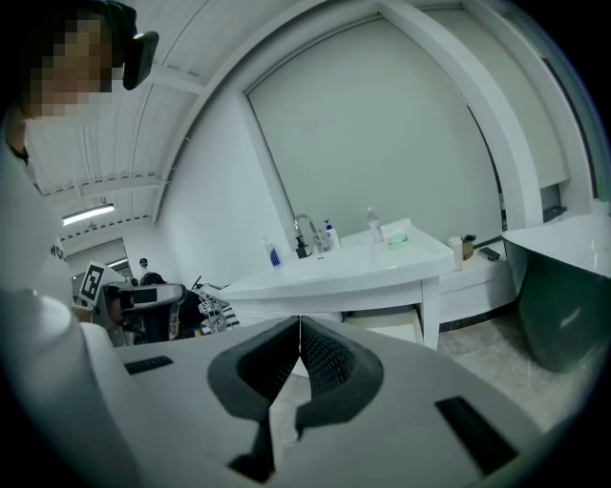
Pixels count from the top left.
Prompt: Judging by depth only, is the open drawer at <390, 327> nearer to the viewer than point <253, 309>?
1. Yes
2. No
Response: 1

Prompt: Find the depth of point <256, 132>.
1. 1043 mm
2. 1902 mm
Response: 1

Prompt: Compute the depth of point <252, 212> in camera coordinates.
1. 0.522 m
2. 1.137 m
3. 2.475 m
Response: 2

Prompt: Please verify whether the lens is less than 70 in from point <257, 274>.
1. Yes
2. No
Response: 1

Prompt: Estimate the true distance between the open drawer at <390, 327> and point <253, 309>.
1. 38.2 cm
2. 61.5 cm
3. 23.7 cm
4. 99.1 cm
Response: 2

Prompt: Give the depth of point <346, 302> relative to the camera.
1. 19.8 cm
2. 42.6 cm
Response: 2

